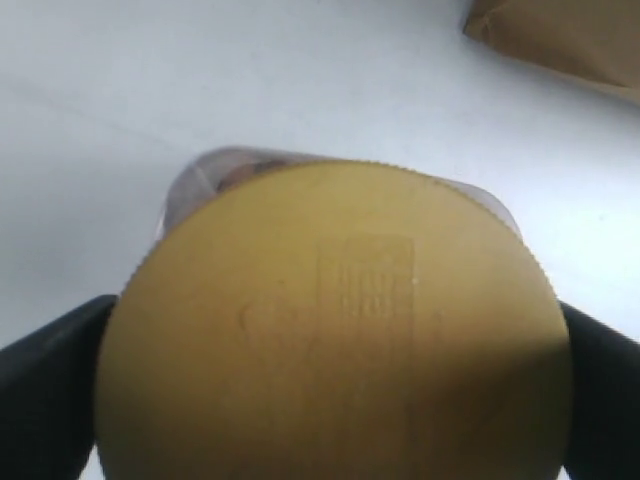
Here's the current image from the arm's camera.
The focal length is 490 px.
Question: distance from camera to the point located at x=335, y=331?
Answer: around 8.0 cm

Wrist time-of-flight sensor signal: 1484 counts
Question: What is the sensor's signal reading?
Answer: 1484 counts

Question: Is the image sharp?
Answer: No, it looks soft and blurry.

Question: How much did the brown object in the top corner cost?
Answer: The photo can't tell.

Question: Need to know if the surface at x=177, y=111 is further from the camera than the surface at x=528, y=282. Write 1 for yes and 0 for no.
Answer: 1

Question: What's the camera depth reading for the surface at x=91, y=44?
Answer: around 24.3 cm

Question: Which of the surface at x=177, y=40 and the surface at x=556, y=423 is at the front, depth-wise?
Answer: the surface at x=556, y=423

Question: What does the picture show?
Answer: A large, rounded yellow-brown object with a faint rectangular mark fills the view between dark gripper fingers, with a clear-looking item behind it and a brown object in the corner, on a pale surface.

